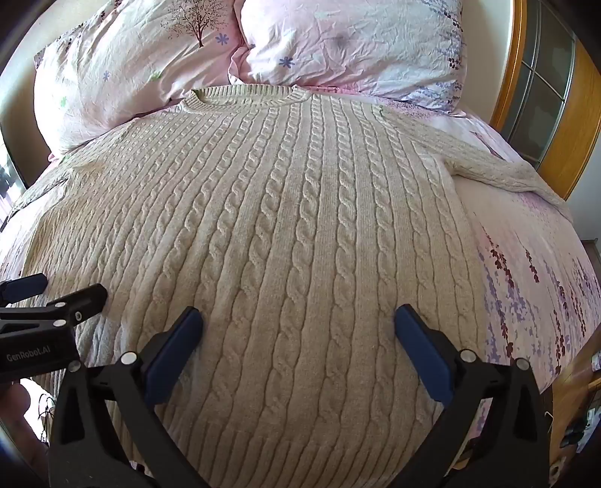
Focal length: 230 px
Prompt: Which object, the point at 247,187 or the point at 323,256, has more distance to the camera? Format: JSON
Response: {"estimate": "point at 247,187"}

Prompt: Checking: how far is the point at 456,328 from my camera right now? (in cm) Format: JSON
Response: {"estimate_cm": 10.2}

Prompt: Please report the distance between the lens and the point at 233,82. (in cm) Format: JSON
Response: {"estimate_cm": 32.0}

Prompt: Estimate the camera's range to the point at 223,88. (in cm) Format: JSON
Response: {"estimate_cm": 32.2}

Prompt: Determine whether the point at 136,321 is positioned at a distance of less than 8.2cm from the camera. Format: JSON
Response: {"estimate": false}

